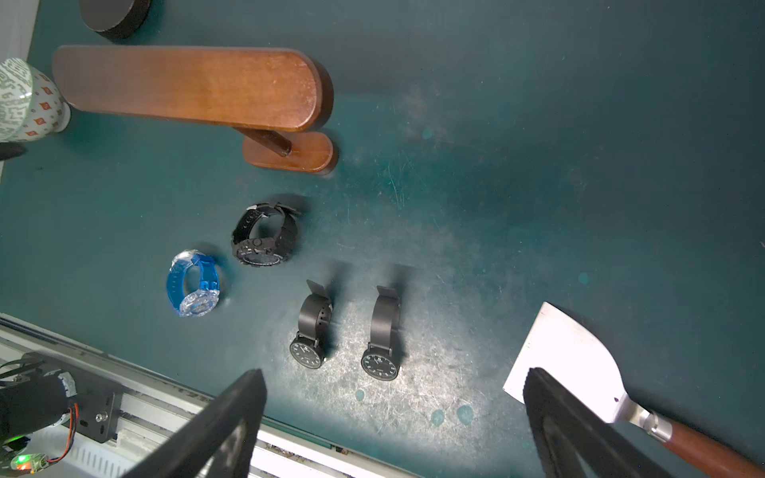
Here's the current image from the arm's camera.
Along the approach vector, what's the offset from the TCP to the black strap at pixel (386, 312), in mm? Roughly 144 mm.
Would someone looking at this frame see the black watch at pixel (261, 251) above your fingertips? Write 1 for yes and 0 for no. 1.
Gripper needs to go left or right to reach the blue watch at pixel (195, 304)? Left.
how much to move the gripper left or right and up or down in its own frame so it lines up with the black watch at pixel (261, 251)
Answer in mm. 143 mm left / 59 mm down.
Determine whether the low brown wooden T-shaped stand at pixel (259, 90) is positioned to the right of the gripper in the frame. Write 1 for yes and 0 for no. 0
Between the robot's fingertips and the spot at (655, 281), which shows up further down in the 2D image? The robot's fingertips.
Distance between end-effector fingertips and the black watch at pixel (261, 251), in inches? Roughly 9.6 in.
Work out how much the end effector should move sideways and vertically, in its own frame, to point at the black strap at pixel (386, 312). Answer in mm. 6 mm left / 98 mm down.
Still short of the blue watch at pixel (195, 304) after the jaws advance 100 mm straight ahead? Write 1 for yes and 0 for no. 1
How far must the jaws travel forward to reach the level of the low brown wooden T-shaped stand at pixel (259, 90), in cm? Roughly 13.9 cm.
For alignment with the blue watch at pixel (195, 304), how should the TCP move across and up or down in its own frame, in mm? 237 mm left / 127 mm down.
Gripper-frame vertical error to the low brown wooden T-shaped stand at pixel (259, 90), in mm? 87 mm up.
